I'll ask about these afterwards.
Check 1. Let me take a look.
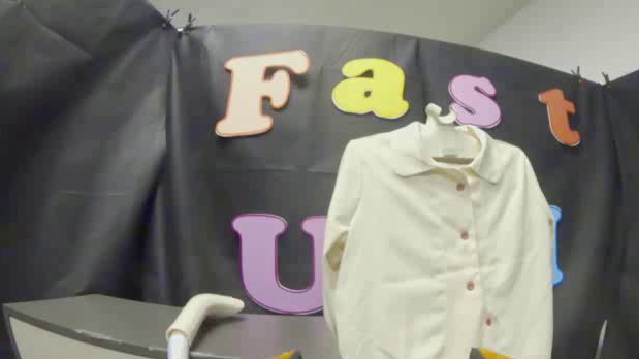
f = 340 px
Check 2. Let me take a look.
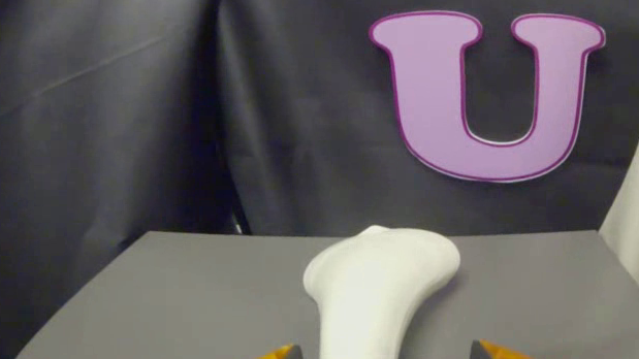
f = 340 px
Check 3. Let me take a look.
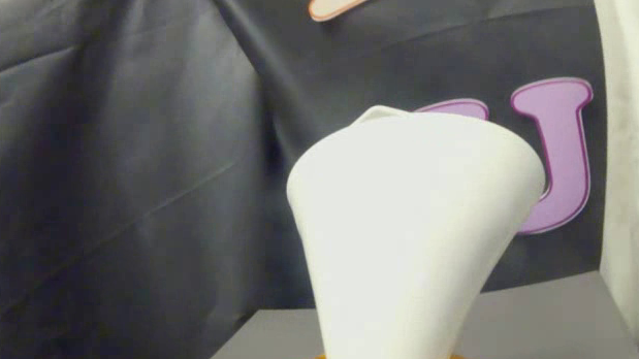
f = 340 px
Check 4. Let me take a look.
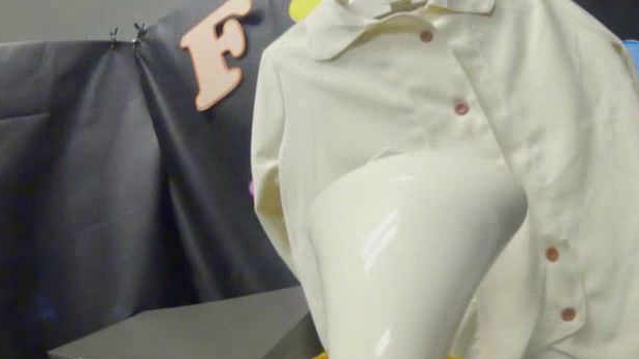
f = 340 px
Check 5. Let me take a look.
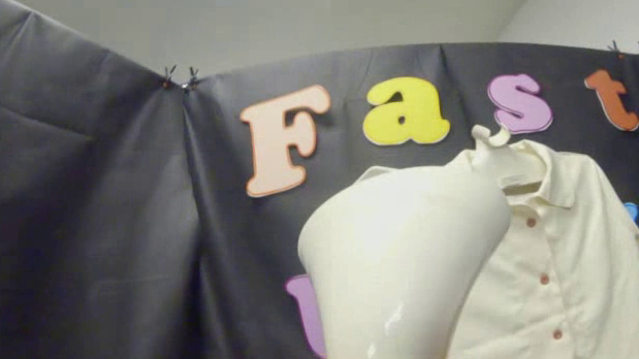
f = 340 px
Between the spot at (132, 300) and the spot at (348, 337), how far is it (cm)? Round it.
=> 70
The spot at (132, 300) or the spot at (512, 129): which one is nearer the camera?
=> spot at (132, 300)
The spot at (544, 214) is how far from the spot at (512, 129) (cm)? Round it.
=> 47
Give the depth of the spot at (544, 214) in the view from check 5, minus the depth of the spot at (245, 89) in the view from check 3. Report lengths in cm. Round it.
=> -20
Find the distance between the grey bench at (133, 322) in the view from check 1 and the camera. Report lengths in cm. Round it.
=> 42
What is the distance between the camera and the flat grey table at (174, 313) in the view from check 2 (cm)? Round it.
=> 23
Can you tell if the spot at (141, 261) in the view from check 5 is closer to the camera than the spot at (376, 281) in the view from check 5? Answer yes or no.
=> No
